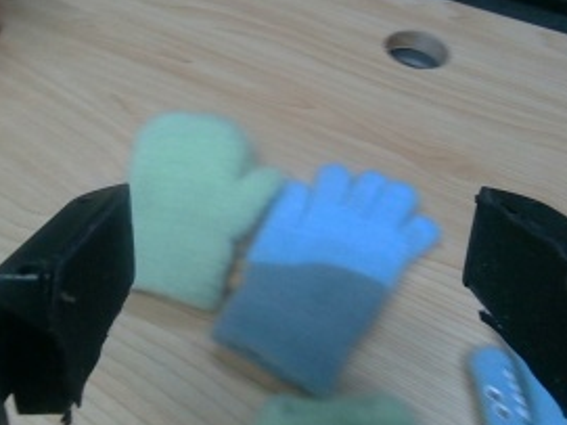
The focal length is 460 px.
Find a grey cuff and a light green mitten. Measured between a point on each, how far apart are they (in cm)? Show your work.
Grey cuff: at (300, 317), depth ≈ 20.0 cm
Light green mitten: at (191, 202), depth ≈ 23.3 cm
Gap in the image plane ≈ 7.3 cm
Depth gap = 23.3 − 20.0 = 3.3 cm
Straight-line distance = √(gap in the image plane² + depth gap²) = √(7.3² + 3.3²) = 8.0 cm
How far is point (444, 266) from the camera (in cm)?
23.5
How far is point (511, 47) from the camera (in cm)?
35.5
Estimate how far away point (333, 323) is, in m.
0.200
